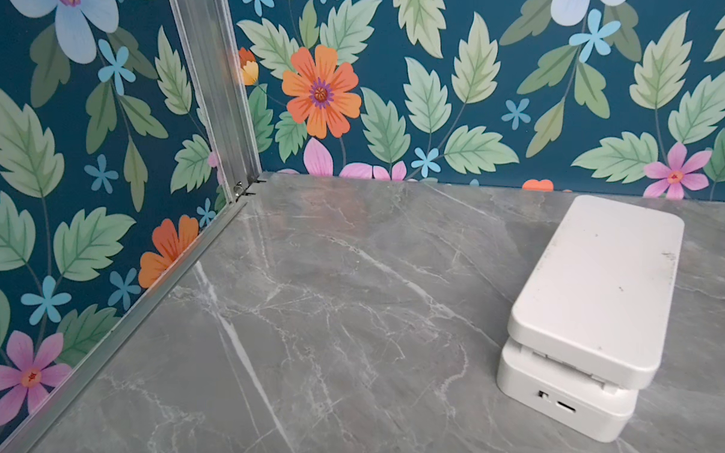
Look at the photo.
**Which has more distance from the camera: the point at (203, 131) or the point at (314, 400)?**
the point at (203, 131)

**Depth check: is the point at (189, 387) in front of the point at (483, 69) from the camera's point of view? (Y/N)**
Y

**Please compute the straight-line distance between the point at (189, 387) and the point at (203, 131).**
around 12.0 inches

**Depth reading at the point at (125, 376)?**
around 9.7 inches

**Which of these is closer to the viewer: the point at (464, 258) or the point at (429, 349)?**
the point at (429, 349)

